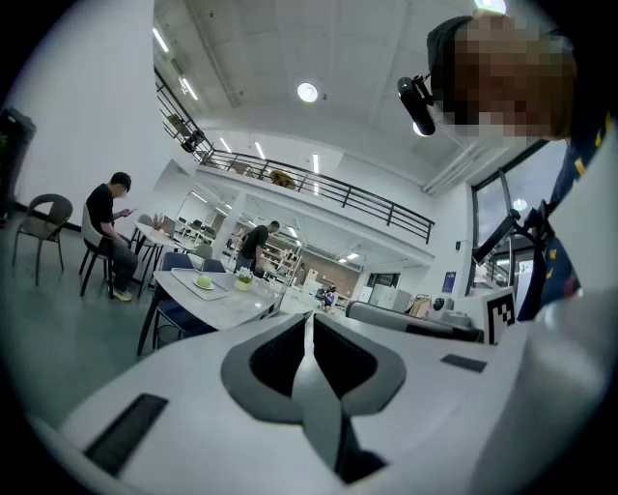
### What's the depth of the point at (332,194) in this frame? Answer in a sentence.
Relative to the camera, the point at (332,194) sits at a depth of 388 cm.

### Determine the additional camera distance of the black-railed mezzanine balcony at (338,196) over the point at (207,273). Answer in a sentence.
Compared with the point at (207,273), the black-railed mezzanine balcony at (338,196) is farther from the lens by 267 cm.

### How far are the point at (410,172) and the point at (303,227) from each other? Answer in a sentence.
The straight-line distance between the point at (410,172) and the point at (303,227) is 419 cm.

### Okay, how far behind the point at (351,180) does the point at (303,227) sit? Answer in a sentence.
The range offset of the point at (303,227) beyond the point at (351,180) is 145 cm.

